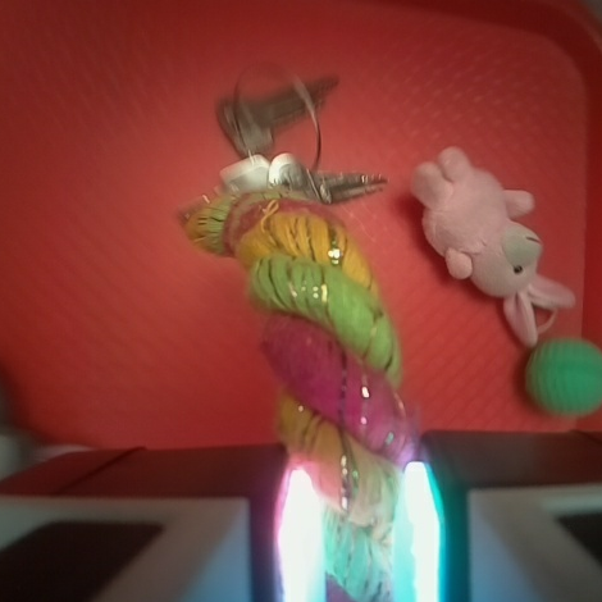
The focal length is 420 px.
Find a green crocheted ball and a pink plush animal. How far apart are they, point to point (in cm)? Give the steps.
Green crocheted ball: at (569, 370), depth ≈ 20.0 cm
Pink plush animal: at (469, 224), depth ≈ 19.4 cm
Difference in the image plane ≈ 8.5 cm
Depth difference = 20.0 - 19.4 = 0.6 cm
Total distance = sqrt(difference in the image plane^2 + depth difference^2) = sqrt(8.5^2 + 0.6^2) = 8.5 cm
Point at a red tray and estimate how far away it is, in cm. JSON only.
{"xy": [122, 333], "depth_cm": 19.1}
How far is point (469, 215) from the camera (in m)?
0.19
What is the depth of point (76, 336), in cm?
18.8
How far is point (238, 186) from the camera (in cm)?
19.4
